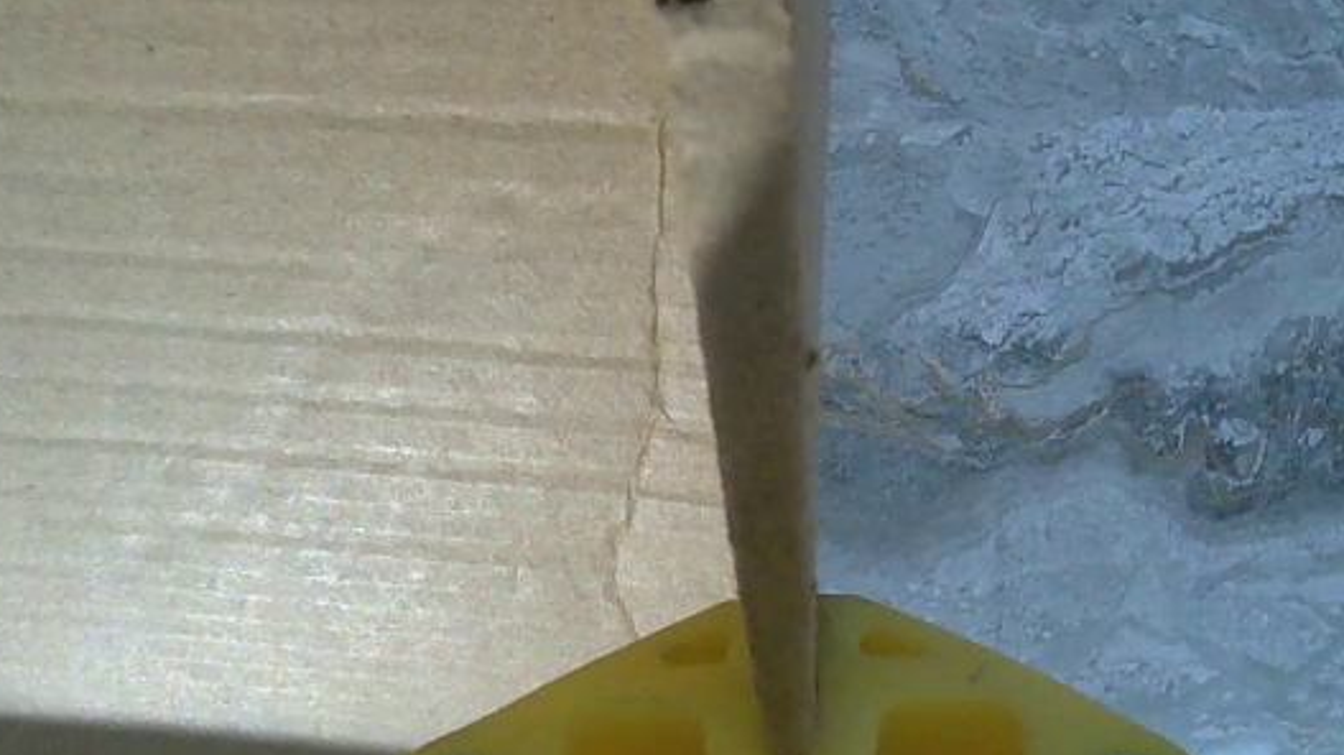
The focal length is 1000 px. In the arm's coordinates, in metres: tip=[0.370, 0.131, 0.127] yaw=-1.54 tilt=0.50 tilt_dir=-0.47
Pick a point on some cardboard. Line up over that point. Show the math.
Cardboard: at (396, 103)
Going straight down, the gripper lands at: (673, 486)
Gap right in the picture ≈ -0.042 m
Gap up in the picture ≈ 0.062 m
Picture right, in the arm's axes = (cos(yaw), sin(yaw)) = (cos(-1.54), sin(-1.54)) = (0.031, -1.000)
Picture up, in the arm's axes = (-sin(yaw), cos(yaw)) = (1.000, 0.031)
Move = gap right × picture right + gap up × picture up = -0.042 × (0.031, -1.000) + 0.062 × (1.000, 0.031) = (0.061, 0.044) m
New position = tip + move = (0.370, 0.131) + (0.061, 0.044) = (0.431, 0.175) m
Distance to move = √(0.061² + 0.044²) = 0.075 m
Lined up to begin with (within 0.02 m)? 0.075 ≥ 0.02, so no
